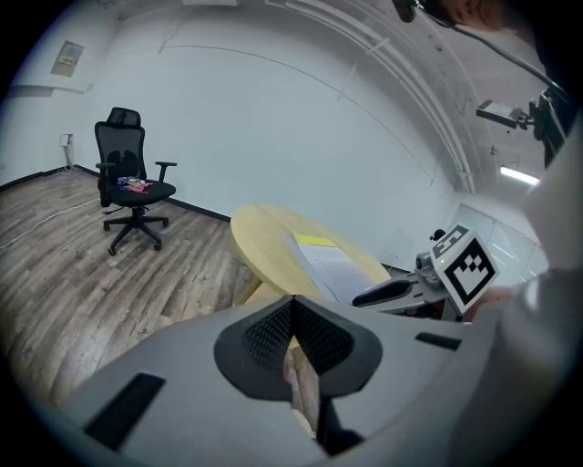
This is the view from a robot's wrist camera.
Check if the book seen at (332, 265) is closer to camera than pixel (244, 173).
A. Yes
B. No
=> A.
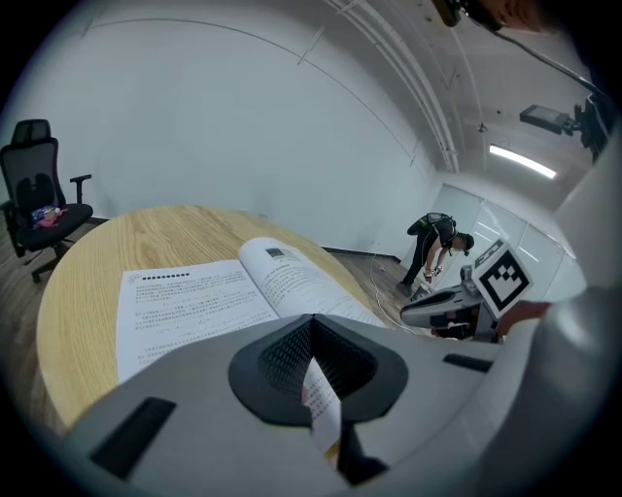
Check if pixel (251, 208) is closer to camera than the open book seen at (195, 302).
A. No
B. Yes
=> A.
